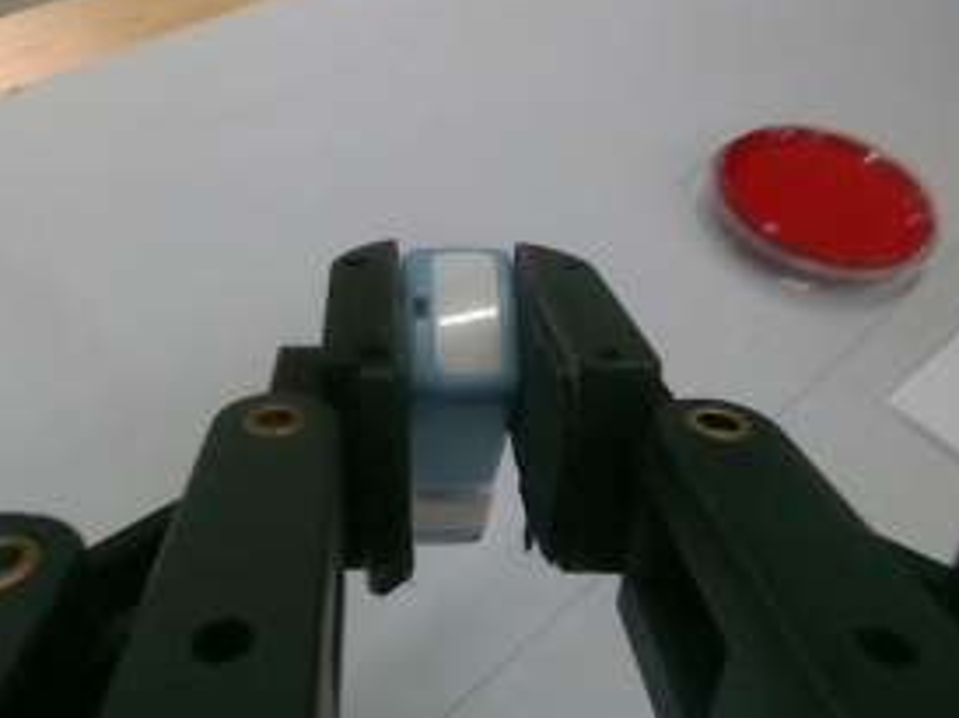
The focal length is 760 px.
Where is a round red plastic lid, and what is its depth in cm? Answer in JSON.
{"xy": [820, 201], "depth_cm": 26.8}
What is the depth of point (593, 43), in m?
0.346
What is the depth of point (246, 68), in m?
0.320
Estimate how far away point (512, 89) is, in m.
0.321
